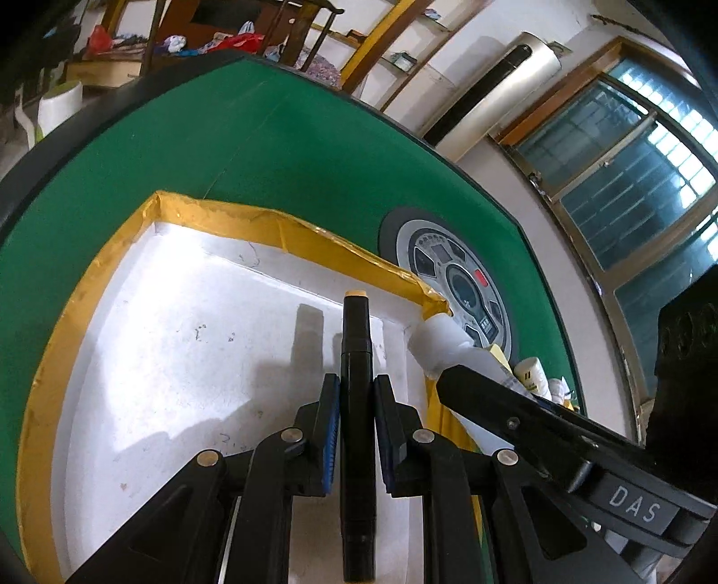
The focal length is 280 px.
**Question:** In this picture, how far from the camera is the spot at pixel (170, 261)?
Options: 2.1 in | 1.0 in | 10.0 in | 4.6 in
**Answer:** 4.6 in

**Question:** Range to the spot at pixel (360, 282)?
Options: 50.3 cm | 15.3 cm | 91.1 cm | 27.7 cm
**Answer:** 15.3 cm

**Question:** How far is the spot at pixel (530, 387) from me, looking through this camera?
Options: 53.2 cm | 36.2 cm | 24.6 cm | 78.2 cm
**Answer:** 24.6 cm

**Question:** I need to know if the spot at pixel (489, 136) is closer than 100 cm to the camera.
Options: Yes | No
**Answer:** No

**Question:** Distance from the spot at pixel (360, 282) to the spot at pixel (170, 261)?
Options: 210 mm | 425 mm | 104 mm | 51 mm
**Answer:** 104 mm

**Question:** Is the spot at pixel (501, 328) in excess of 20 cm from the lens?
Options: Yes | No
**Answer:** Yes

